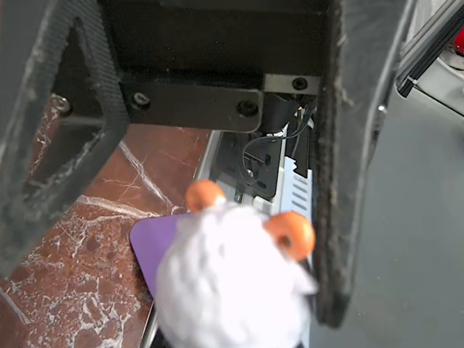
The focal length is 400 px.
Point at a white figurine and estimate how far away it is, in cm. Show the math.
Position in the image: (233, 281)
Opposite edges: (163, 260), (310, 315)
Span in pixels = √((310 − 163)² + (315 − 260)²) = 157 px
Actual span ≈ 2.9 cm
Depth = focal length × actual span / span in pixels = 400 × 2.9 / 157 = 7.4 cm
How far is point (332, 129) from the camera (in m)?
0.080
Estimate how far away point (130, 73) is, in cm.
14.6
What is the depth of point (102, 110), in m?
0.132
